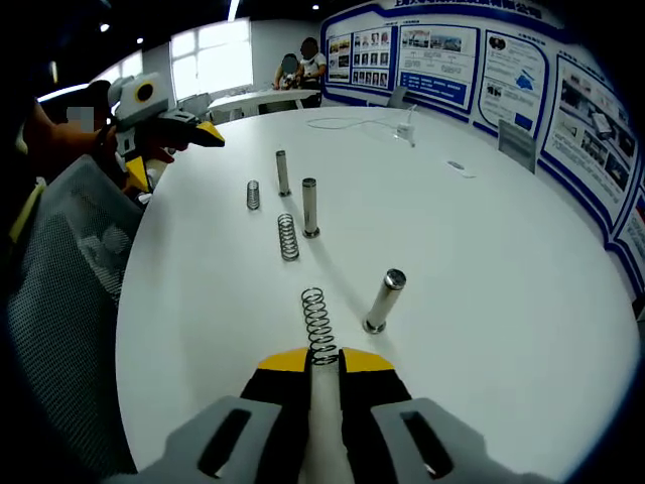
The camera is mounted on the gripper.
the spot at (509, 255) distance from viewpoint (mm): 193
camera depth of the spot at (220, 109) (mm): 1548
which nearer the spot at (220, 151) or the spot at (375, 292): spot at (375, 292)
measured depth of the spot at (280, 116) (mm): 657
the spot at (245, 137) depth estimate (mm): 469
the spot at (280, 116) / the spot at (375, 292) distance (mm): 747
